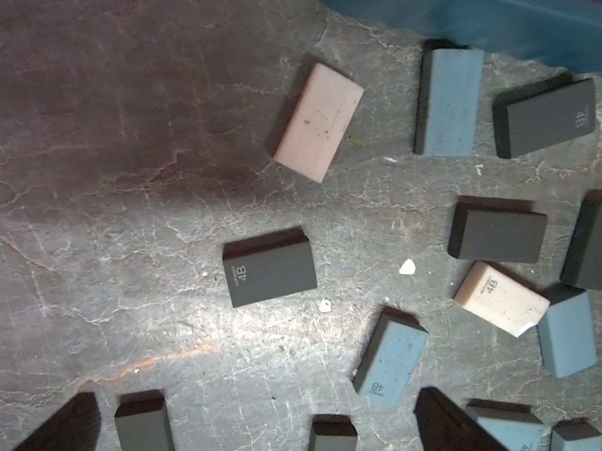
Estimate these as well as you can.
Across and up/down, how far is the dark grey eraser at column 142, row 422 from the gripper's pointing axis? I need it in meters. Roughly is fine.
0.06 meters to the left / 0.08 meters down
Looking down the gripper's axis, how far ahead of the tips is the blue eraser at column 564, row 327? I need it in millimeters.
74 millimeters
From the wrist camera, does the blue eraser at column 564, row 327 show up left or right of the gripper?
Right
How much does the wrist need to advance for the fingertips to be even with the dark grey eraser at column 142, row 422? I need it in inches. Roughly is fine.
2 inches
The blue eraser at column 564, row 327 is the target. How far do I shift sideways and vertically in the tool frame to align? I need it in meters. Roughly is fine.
0.17 meters to the right / 0.04 meters down
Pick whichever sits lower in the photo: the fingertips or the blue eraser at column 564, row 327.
The fingertips
